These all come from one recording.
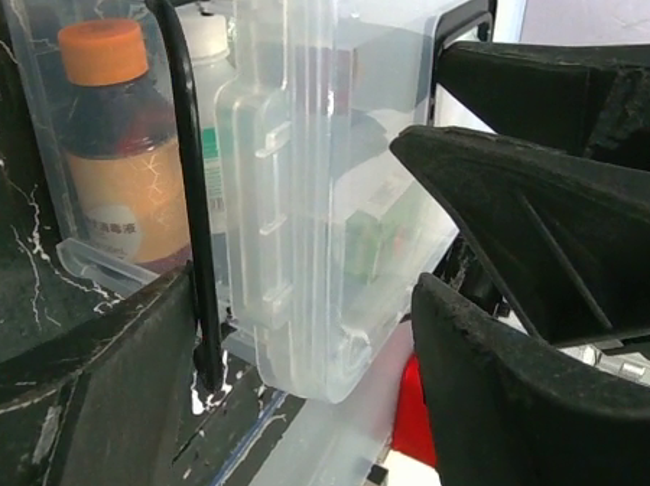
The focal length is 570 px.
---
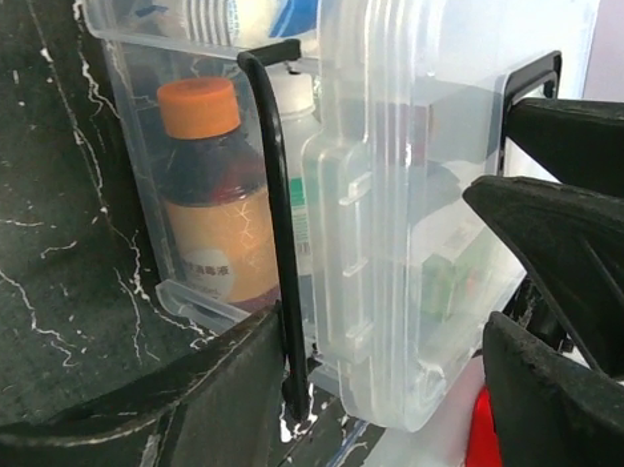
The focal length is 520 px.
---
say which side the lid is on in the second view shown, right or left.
left
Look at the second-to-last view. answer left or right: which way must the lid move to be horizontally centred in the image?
right
